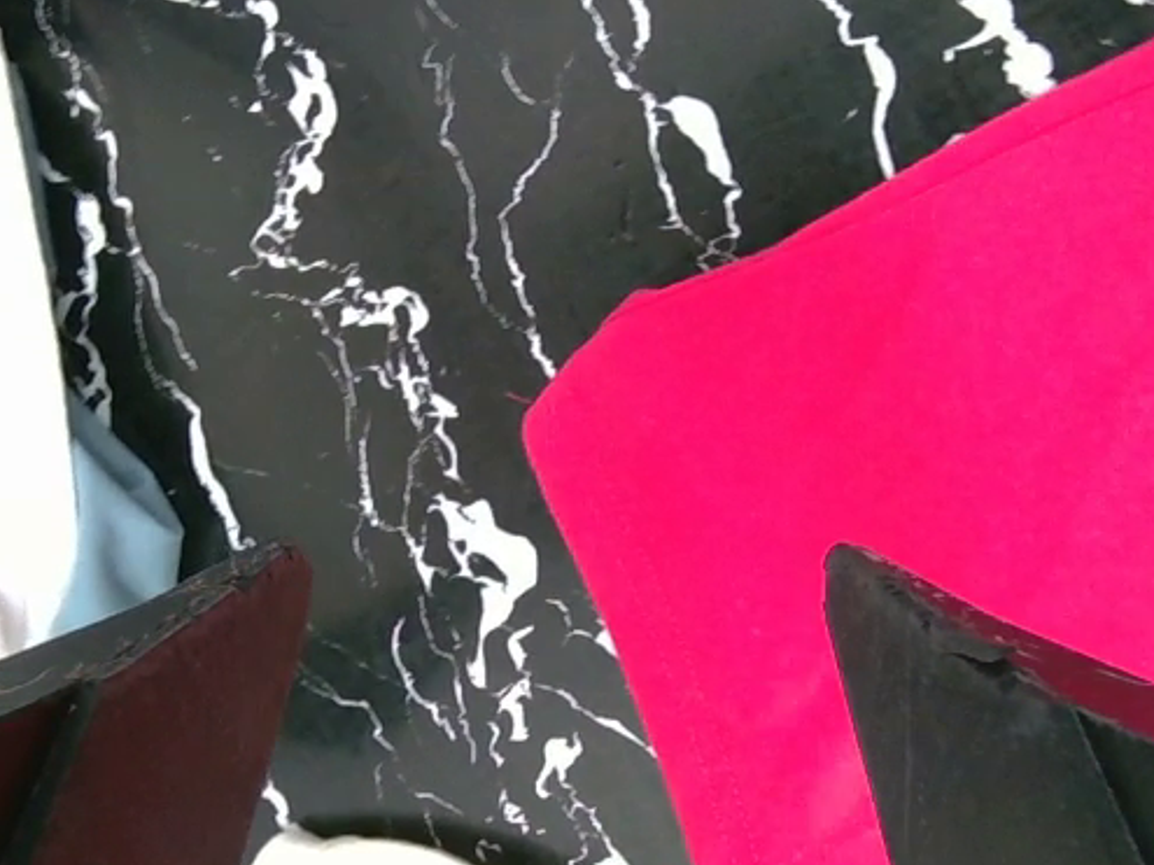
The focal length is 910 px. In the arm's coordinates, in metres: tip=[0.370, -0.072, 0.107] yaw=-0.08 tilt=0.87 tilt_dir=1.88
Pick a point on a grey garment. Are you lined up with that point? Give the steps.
Grey garment: pixel (131, 530)
Spot straight below the gripper: (715, 502)
Error right in the image ≈ -0.195 m
Error up in the image ≈ -0.022 m
Image right, in the arm's axes = (cos(yaw), sin(yaw)) = (cos(-0.08), sin(-0.08)) = (0.997, -0.080)
Image up, in the arm's axes = (-sin(yaw), cos(yaw)) = (0.080, 0.997)
Move = error right × image right + error up × image up = -0.195 × (0.997, -0.080) + (-0.022) × (0.080, 0.997) = (-0.196, -0.006) m
Goal = tip + move = (0.370, -0.072) + (-0.196, -0.006) = (0.174, -0.078) m
Length of the move = √((-0.196)² + (-0.006)²) = 0.196 m
Lined up (within 0.02 m)? 0.196 ≥ 0.02, so no
